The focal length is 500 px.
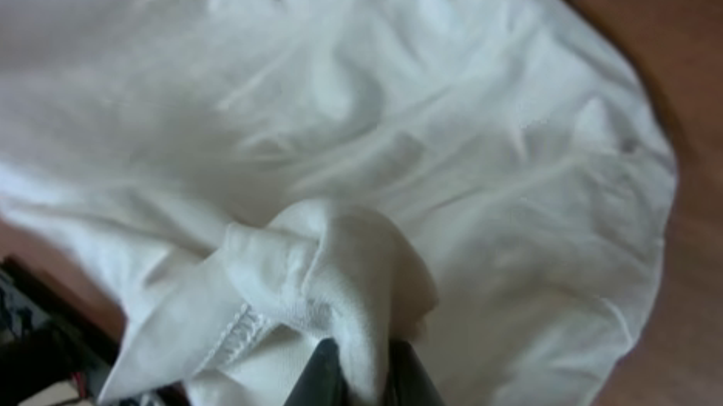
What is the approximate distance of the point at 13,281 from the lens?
571mm

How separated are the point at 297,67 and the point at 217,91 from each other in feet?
0.241

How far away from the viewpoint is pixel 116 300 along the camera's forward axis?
520mm

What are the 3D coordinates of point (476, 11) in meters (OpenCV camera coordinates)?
(0.065, -0.108, 0.275)

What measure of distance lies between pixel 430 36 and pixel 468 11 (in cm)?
2.7

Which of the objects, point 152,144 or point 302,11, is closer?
point 302,11

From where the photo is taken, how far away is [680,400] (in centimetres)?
28.6

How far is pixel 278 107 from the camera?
1.157ft

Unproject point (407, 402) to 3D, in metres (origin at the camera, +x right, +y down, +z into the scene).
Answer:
(0.006, 0.027, 0.069)

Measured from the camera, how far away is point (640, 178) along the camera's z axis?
26.0 centimetres

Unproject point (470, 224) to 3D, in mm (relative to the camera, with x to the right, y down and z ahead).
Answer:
(64, 12, 294)

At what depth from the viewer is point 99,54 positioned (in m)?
0.413

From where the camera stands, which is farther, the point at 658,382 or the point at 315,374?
the point at 658,382

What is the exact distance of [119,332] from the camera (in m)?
0.531

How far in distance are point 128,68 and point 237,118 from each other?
11.2 cm

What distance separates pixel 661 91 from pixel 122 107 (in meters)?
0.381

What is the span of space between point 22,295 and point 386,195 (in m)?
0.466

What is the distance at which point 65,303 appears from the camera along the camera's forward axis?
22.26 inches

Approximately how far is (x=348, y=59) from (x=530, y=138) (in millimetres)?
124

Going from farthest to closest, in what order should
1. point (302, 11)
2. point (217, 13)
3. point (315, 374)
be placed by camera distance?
1. point (217, 13)
2. point (302, 11)
3. point (315, 374)

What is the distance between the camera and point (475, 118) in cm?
29.4

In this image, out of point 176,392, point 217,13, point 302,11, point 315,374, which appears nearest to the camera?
point 315,374

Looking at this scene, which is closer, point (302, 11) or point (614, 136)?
point (614, 136)
